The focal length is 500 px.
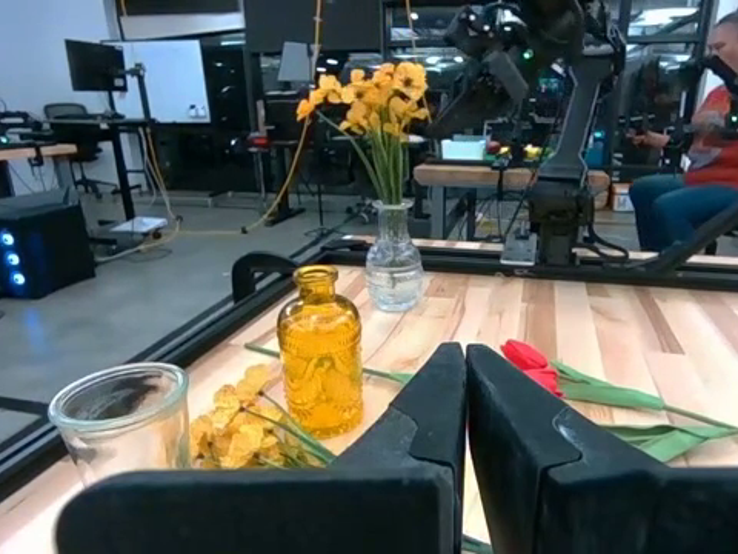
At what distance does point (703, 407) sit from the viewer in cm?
39.9

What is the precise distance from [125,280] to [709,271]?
139.45 inches

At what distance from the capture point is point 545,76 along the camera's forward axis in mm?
546

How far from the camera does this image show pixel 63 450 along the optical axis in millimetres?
392

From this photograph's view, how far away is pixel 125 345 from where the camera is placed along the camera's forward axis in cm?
257.6

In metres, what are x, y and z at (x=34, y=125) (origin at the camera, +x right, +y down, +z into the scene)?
(-2.337, -1.064, 3.720)

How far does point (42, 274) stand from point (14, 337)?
0.673m

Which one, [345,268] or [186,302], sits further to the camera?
[186,302]

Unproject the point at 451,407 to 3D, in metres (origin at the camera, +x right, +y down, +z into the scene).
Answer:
(0.012, 0.020, 0.074)

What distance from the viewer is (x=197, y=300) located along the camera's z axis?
10.243 ft

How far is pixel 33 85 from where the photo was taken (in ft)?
14.956

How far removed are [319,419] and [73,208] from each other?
3.608 meters

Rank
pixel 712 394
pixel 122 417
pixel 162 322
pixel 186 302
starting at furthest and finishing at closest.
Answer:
pixel 186 302 > pixel 162 322 > pixel 712 394 > pixel 122 417

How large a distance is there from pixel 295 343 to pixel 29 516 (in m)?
0.195

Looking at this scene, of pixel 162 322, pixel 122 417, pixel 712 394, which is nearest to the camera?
pixel 122 417

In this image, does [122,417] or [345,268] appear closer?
[122,417]

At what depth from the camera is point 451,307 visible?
64.3cm

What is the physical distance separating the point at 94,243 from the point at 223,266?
46.42 inches

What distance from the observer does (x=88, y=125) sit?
3.833m

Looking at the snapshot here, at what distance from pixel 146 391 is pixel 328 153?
4877mm

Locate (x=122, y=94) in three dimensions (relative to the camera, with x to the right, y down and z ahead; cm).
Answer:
(-194.4, -144.4, 413.9)

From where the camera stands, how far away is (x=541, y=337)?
54.1 centimetres

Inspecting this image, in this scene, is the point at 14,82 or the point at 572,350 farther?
the point at 14,82
